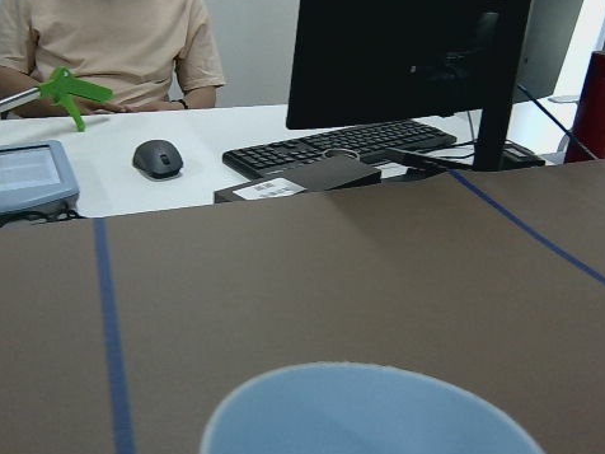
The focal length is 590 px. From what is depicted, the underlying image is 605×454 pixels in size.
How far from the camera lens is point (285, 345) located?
1.333 feet

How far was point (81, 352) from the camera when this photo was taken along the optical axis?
389mm

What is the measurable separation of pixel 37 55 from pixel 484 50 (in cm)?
106.5

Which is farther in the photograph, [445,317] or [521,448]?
[445,317]

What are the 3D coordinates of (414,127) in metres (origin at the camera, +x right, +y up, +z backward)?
(0.221, 0.195, -1.142)

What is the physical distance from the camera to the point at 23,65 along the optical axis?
1376mm

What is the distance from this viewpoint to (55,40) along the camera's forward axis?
135.4 centimetres

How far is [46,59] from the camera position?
1.365 metres

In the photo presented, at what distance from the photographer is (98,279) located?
18.43 inches

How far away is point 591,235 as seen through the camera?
58.3 centimetres

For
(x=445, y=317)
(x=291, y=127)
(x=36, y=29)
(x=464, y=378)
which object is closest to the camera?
(x=464, y=378)

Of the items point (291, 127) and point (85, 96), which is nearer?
point (291, 127)

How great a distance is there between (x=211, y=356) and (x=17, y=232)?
0.253 m

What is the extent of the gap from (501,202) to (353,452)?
0.497 metres

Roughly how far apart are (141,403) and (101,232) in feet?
0.747

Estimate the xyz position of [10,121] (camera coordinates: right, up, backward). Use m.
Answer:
(-0.550, 0.199, -1.097)

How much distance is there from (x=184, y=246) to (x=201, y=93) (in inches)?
42.20

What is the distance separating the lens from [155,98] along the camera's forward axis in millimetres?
1434

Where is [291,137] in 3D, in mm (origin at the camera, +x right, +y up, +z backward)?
(-20, 166, -1088)

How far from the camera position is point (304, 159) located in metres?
0.955

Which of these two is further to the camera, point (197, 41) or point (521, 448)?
point (197, 41)

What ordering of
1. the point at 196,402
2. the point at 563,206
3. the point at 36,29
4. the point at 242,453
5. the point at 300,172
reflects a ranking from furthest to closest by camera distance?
the point at 36,29 → the point at 300,172 → the point at 563,206 → the point at 196,402 → the point at 242,453

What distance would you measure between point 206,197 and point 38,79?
2.589 feet
